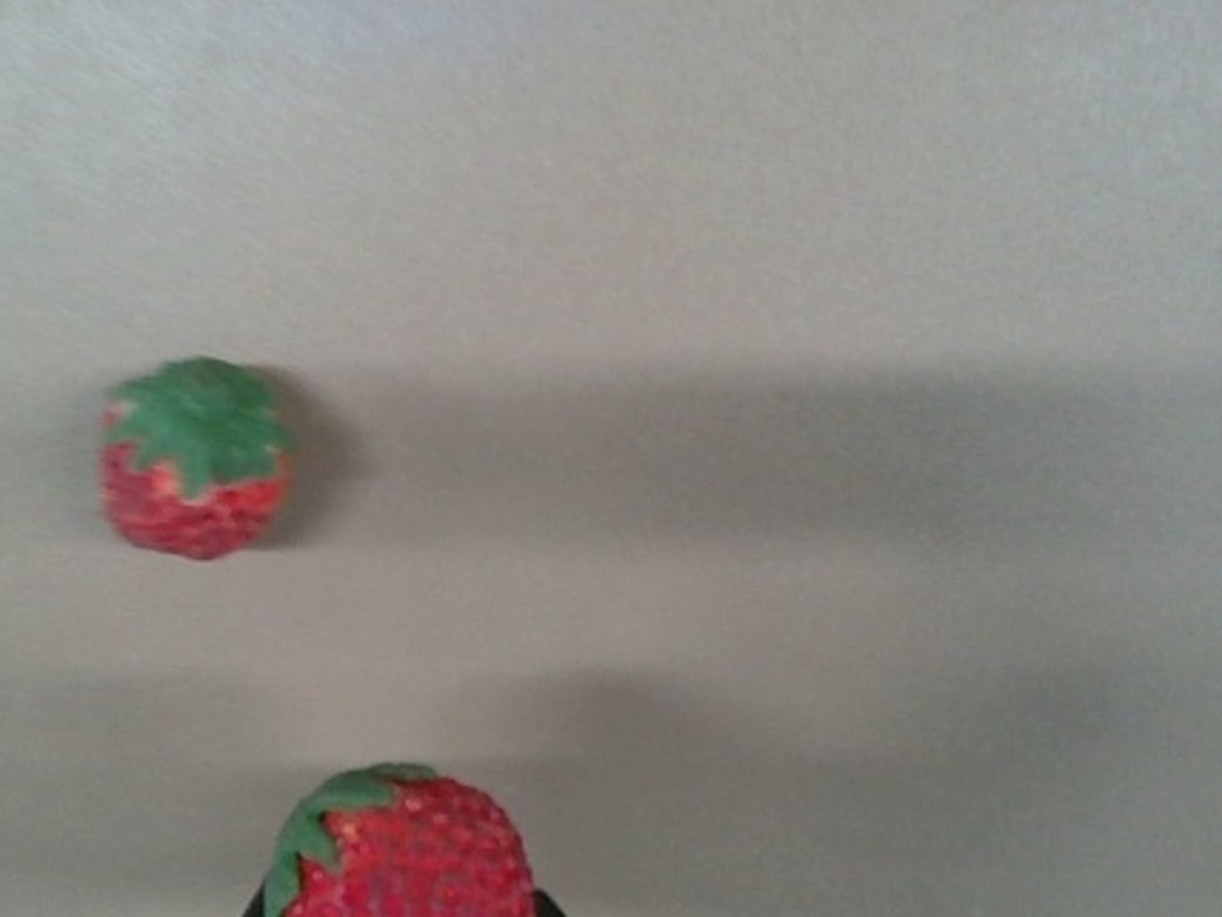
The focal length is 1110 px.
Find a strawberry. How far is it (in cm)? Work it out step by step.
Location: (404, 915)
Opposite edges: (264, 907), (532, 907)
Apparent size = 532 − 264 = 268 px
True size ≈ 3.5 cm
Depth = focal length × true size / apparent size = 1110 × 3.5 / 268 = 14.5 cm
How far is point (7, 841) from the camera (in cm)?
22.3
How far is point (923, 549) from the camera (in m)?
0.21
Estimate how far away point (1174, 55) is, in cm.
18.4
